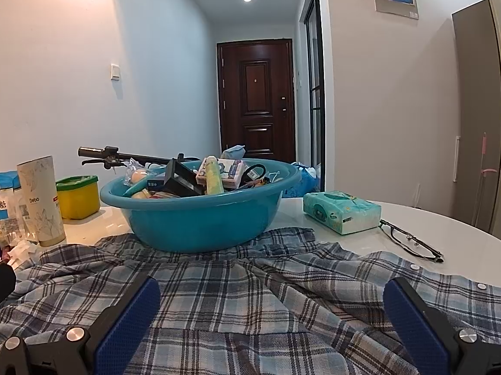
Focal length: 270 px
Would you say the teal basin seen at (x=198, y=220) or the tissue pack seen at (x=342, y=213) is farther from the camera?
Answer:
the tissue pack
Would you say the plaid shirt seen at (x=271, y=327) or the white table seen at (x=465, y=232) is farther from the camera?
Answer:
the white table
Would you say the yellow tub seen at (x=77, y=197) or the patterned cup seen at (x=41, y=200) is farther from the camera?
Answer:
the yellow tub
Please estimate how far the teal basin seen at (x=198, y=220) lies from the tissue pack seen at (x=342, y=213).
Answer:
8.6 in
